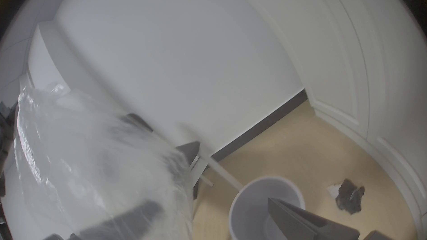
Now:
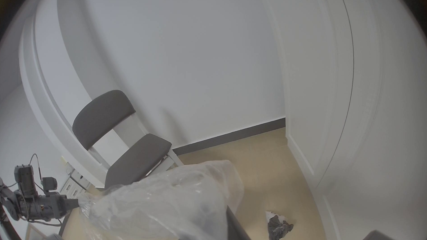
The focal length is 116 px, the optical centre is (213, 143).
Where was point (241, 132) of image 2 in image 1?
[265, 121]
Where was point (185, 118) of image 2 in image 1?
[205, 125]
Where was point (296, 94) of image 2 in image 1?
[304, 52]
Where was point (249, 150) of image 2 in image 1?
[280, 135]
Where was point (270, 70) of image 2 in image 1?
[268, 49]
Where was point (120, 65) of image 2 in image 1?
[127, 94]
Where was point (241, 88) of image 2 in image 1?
[249, 76]
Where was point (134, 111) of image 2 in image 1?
[152, 130]
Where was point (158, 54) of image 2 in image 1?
[160, 72]
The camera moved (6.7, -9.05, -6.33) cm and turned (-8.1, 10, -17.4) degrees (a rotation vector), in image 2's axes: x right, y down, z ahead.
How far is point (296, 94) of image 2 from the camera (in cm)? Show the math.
In image 1: (304, 52)
Lens distortion: too large to triangulate
Depth ~ 39.8 cm
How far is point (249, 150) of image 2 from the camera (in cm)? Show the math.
In image 1: (280, 135)
Lens distortion: too large to triangulate
Depth ~ 85.4 cm
